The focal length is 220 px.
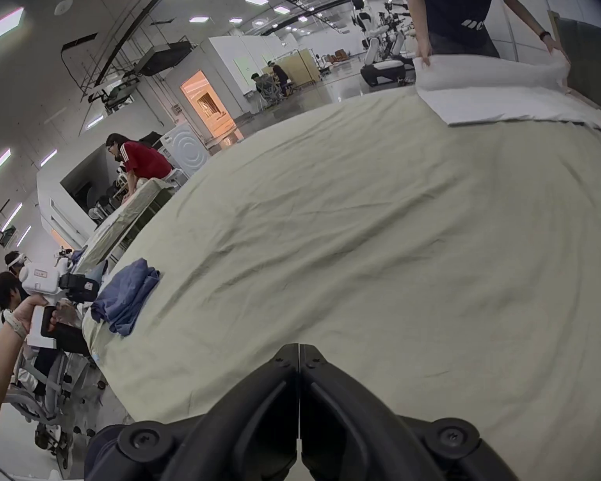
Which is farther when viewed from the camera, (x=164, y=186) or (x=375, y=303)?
(x=164, y=186)

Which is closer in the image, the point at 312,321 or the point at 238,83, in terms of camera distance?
the point at 312,321

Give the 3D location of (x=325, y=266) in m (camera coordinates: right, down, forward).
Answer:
(0.029, 0.030, 0.251)

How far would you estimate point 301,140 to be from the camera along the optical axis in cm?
62.8

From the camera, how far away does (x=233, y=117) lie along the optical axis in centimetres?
673.5

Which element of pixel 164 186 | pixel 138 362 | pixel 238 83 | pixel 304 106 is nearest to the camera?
pixel 138 362

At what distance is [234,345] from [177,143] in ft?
9.34

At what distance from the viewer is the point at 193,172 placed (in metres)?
2.52

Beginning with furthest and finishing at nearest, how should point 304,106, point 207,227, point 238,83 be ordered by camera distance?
point 238,83 → point 304,106 → point 207,227

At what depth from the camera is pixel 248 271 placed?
304 mm

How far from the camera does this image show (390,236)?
0.791 feet

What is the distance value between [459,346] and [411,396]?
0.179ft

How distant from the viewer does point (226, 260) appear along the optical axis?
347mm

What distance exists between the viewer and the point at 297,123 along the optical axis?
0.83 meters

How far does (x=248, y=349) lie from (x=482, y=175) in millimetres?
379

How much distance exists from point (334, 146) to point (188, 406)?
1.811 ft

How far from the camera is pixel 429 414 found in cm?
11.0

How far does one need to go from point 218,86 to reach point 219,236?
788.7 cm

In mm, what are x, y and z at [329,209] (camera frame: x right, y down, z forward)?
(43, -45, 323)

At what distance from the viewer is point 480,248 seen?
178mm

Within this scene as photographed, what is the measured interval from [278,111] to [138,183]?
4150 mm

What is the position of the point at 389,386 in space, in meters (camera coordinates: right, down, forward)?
(0.070, 0.111, 0.138)
